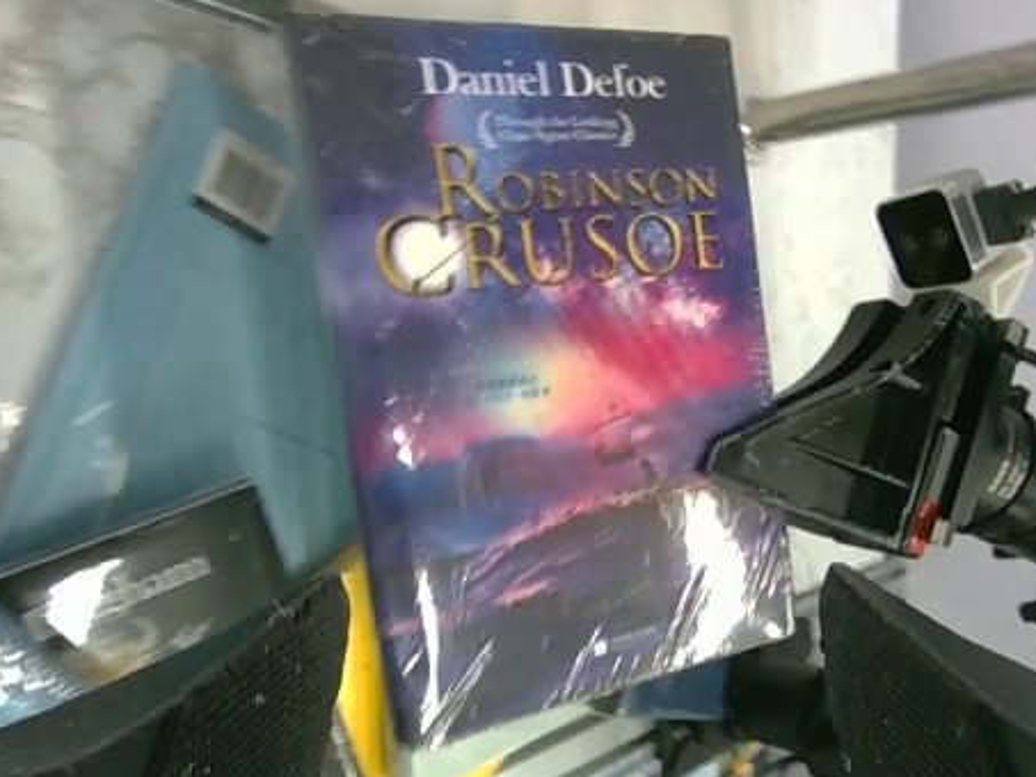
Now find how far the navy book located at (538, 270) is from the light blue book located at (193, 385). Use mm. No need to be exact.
Around 141 millimetres, point to point.
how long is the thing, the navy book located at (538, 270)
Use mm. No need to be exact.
It's about 214 millimetres long.
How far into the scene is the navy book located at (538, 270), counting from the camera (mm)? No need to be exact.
About 282 millimetres.
